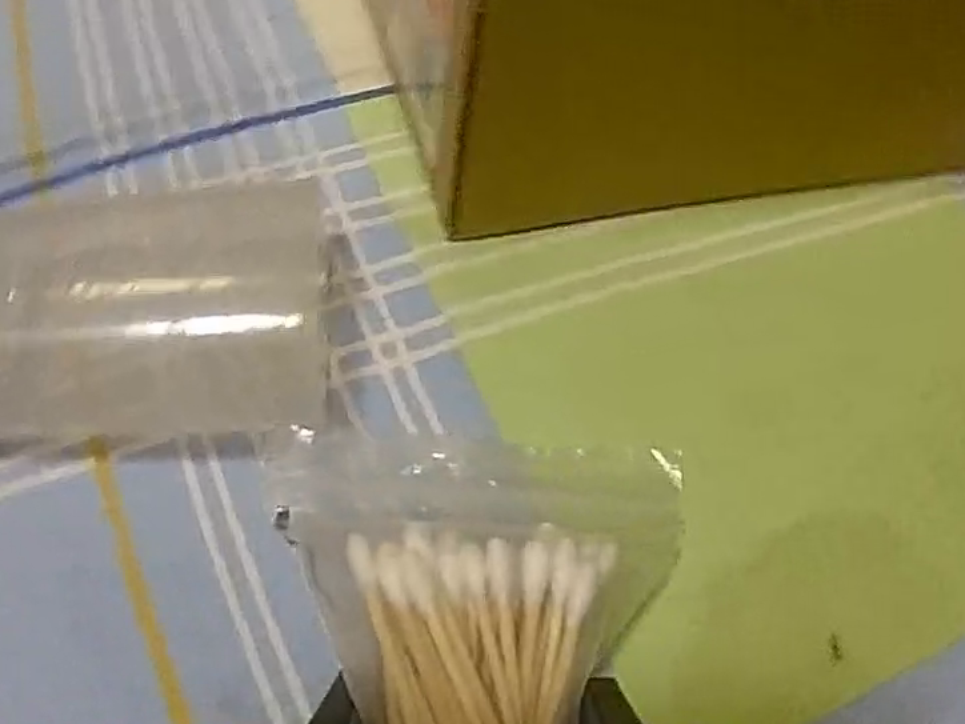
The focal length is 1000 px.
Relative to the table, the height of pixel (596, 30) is 61 mm.
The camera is 176 mm above the table.
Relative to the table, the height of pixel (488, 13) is 66 mm.
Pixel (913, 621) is 0 mm above the table.
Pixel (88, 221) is 18 mm above the table.
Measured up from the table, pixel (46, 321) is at 19 mm.
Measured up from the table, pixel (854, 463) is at 0 mm.
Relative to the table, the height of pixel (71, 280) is 20 mm.
